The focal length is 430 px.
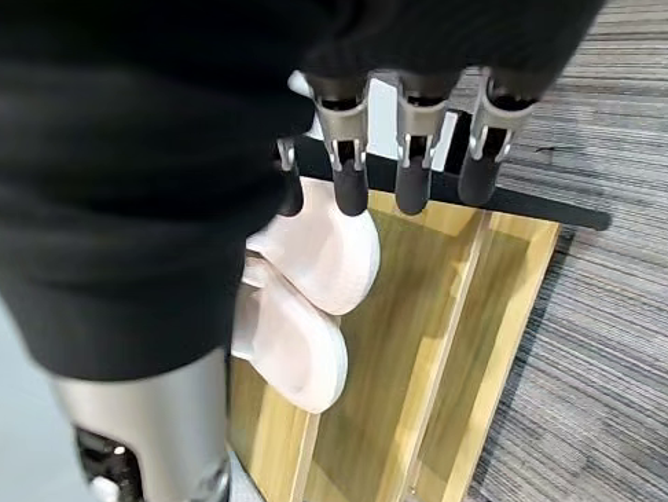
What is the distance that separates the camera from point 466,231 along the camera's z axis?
1.463 feet

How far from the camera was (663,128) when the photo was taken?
0.551 m

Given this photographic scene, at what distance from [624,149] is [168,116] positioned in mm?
680

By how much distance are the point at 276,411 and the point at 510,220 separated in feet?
1.289

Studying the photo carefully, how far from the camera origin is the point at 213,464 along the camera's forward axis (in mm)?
64

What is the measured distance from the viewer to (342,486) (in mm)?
558

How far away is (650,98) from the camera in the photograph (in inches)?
22.23

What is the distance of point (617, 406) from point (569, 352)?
0.090 m

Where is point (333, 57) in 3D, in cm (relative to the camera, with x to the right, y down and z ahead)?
(0.0, -2.9, 6.9)

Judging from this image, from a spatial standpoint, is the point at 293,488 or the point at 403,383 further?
the point at 403,383

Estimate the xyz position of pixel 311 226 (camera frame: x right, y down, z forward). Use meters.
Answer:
(-0.016, -0.018, 0.322)

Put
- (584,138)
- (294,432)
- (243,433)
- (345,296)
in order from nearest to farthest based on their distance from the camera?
1. (345,296)
2. (294,432)
3. (243,433)
4. (584,138)

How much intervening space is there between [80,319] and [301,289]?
0.275 metres

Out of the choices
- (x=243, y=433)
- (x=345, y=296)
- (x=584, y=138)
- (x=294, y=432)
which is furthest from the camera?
(x=584, y=138)

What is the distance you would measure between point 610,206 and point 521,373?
0.273 meters

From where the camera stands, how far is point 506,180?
27.68 inches

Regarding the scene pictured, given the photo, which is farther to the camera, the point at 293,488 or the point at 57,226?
the point at 293,488

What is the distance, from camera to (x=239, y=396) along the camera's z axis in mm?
466

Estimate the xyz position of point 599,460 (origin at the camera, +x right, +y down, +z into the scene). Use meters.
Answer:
(0.372, 0.291, 0.571)

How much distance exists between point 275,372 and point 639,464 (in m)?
0.524

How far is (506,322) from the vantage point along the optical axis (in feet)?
1.945

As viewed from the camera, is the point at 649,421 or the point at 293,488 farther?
the point at 649,421

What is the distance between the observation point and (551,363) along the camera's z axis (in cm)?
63.0
